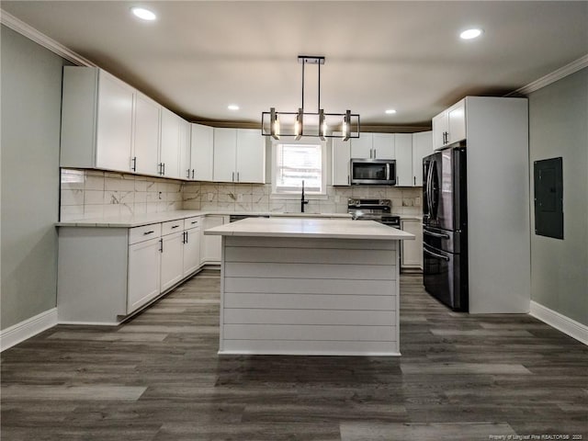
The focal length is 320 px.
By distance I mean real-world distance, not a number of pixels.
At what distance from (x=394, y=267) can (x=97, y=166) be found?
2676 mm

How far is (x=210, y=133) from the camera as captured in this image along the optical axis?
16.9 feet

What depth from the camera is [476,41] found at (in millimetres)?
2518

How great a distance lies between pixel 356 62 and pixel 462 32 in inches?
34.6

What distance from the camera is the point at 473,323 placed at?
304cm

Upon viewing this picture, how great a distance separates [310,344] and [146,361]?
3.84 feet

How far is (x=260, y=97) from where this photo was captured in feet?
13.1

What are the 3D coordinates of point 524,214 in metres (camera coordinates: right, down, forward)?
(2.41, -0.06, 3.35)

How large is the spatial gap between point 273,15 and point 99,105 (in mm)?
1739

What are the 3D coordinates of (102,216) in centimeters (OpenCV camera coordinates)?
(-204, -4, 339)

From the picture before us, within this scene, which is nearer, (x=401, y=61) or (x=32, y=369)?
(x=32, y=369)

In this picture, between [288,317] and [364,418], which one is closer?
[364,418]

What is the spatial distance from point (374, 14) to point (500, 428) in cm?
256

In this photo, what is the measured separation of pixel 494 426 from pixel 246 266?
5.62 ft

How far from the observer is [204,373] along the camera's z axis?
210 centimetres

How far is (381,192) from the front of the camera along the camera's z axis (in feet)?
18.3

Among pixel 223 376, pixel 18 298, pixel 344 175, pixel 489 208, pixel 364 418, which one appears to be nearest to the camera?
pixel 364 418

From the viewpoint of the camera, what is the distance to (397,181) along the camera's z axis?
5250 mm

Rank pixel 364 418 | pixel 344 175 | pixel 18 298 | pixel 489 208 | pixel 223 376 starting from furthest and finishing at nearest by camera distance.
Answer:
1. pixel 344 175
2. pixel 489 208
3. pixel 18 298
4. pixel 223 376
5. pixel 364 418

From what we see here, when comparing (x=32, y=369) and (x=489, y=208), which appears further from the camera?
(x=489, y=208)

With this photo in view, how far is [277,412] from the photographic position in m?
1.71

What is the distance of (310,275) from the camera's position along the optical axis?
238 centimetres

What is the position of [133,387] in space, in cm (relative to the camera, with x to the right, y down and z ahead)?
(-97, 101, 193)
